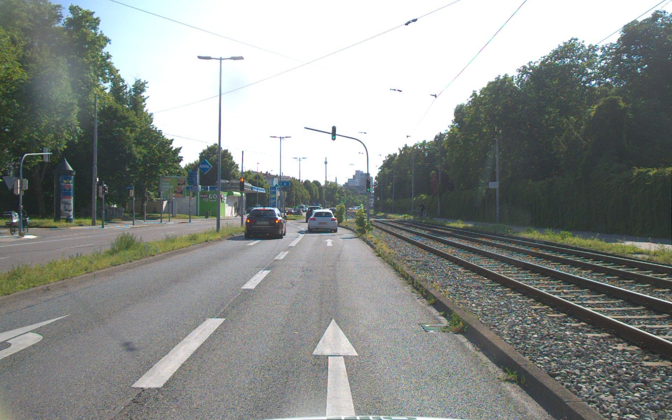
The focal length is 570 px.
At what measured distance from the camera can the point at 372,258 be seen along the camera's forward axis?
18.4 metres

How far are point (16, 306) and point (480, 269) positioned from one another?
423 inches

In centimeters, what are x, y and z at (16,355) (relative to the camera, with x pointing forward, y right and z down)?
(589, -339, 148)

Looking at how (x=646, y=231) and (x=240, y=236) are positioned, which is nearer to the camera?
(x=646, y=231)

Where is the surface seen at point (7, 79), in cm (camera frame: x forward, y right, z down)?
(4760, -2816, -1022)

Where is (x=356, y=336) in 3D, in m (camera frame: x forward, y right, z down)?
(7.06, 0.19, 1.55)

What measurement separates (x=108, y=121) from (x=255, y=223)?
172 feet

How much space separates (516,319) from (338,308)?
269 cm

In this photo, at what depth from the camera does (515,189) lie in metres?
43.2

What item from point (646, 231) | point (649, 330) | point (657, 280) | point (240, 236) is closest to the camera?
point (649, 330)

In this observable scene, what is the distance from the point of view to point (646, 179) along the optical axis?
2552 cm

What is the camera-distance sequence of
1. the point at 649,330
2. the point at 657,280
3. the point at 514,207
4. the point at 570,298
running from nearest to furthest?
the point at 649,330 < the point at 570,298 < the point at 657,280 < the point at 514,207

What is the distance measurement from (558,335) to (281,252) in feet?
46.2

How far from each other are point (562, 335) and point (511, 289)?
14.3 feet

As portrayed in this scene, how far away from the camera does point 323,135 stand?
36.6 metres

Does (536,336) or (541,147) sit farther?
(541,147)

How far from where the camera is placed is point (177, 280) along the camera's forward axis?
12289mm

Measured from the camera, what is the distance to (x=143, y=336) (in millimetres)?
6994

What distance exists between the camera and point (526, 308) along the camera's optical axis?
8942mm

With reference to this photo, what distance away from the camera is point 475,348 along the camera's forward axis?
6.67 m

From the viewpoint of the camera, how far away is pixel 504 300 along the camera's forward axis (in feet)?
32.3

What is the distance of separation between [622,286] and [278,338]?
8.33 metres

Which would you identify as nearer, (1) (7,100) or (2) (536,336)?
(2) (536,336)
